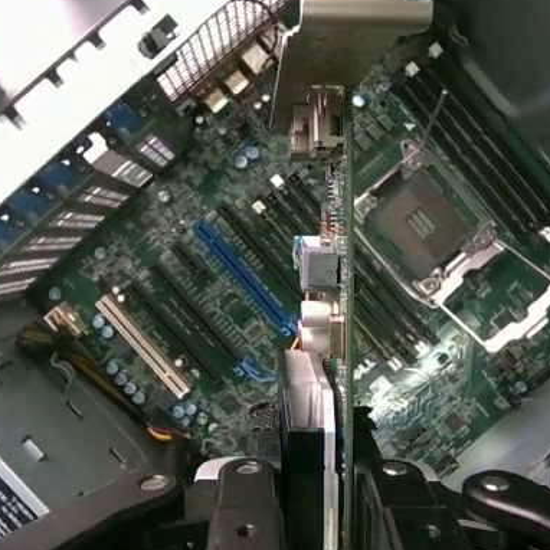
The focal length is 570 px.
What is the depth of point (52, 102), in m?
0.237
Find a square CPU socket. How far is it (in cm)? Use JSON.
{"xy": [418, 222], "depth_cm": 39.1}
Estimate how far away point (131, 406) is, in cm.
38.9
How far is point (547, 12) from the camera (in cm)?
28.4
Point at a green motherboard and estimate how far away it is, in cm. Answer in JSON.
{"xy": [195, 258], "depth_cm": 38.9}
